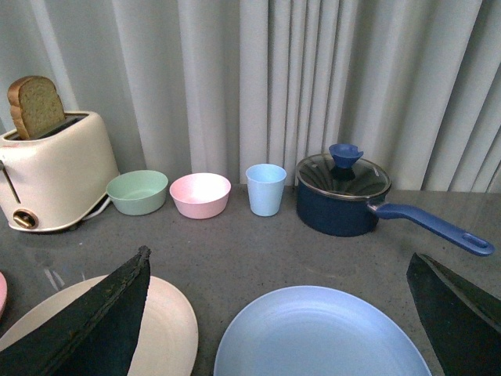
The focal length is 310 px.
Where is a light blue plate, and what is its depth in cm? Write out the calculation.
Location: (298, 330)
Edges: (226, 330), (401, 330)
Apparent span = 401 - 226 = 175 px
Real span ≈ 20.4 cm
Depth = focal length × real span / apparent span = 310 × 20.4 / 175 = 36.1 cm
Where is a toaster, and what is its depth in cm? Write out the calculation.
Location: (56, 175)
Edges: (42, 136), (72, 225)
Apparent span = √((72 - 42)² + (225 - 136)²) = 94 px
Real span ≈ 15.5 cm
Depth = focal length × real span / apparent span = 310 × 15.5 / 94 = 51.1 cm
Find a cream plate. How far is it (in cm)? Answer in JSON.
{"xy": [167, 344], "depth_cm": 35.7}
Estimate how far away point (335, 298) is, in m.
0.406
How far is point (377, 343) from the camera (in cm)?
36.1
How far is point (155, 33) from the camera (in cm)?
57.7
